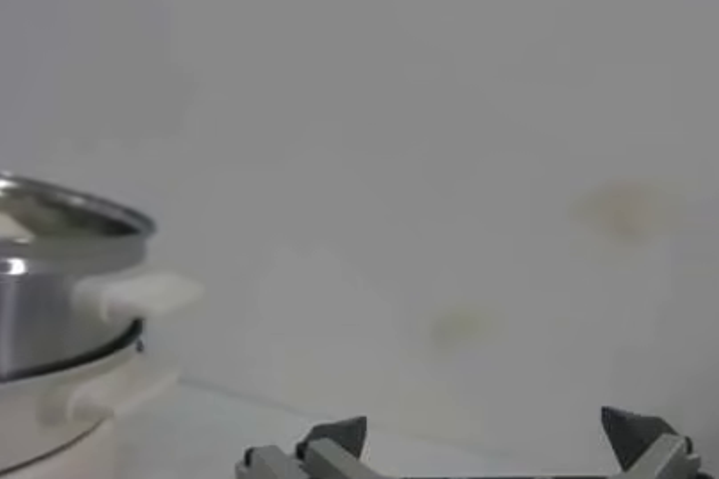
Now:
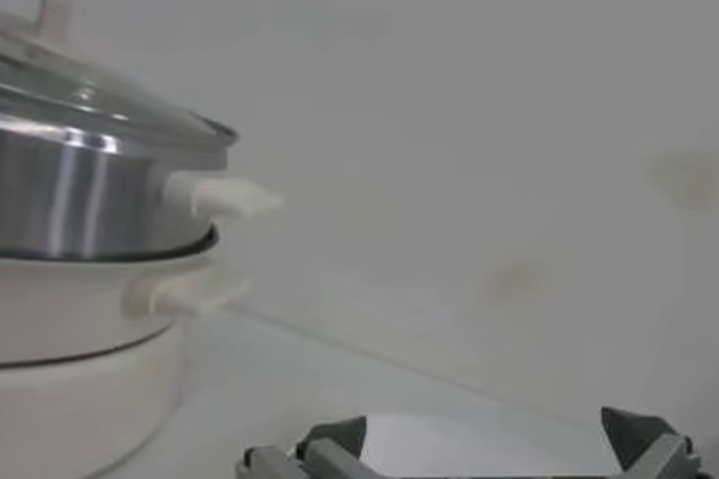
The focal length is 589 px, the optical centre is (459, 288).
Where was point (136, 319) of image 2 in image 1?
[56, 427]
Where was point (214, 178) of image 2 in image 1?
[125, 280]
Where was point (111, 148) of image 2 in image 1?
[18, 270]
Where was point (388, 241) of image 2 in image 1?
[332, 301]
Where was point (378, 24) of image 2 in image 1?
[302, 93]
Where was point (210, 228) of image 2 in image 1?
[134, 321]
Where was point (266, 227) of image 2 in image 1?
[210, 299]
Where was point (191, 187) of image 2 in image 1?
[99, 295]
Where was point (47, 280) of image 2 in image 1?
out of view
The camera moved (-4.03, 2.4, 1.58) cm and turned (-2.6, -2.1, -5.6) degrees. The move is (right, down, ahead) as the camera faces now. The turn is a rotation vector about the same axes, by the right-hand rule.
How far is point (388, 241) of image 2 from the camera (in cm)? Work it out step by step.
Match in image 1: (332, 301)
Lens distortion: small
Corrected for the turn = (332, 301) rotated by (2.6, 2.1, 5.6) degrees = (355, 263)
Shift in x = 355 - 388 = -33 px
Pixels from centre = 355 - 459 = -104 px
Depth = (focal length * move right - pixels from centre * move ahead) / shift = (589 * (-4.03) - (-104) * 1.58) / (-33) = (-2373.67 - (-164.32)) / (-33) = -2209.35 / (-33) = 67.0 cm
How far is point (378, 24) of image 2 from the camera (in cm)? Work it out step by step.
Match in image 1: (302, 93)
Lens distortion: small
Corrected for the turn = (302, 93) rotated by (2.6, 2.1, 5.6) degrees = (344, 51)
Shift in x = 344 - 378 = -34 px
Pixels from centre = 344 - 459 = -115 px
Depth = (focal length * move right - pixels from centre * move ahead) / shift = (589 * (-4.03) - (-115) * 1.58) / (-34) = (-2373.67 - (-181.7)) / (-34) = -2191.97 / (-34) = 64.5 cm
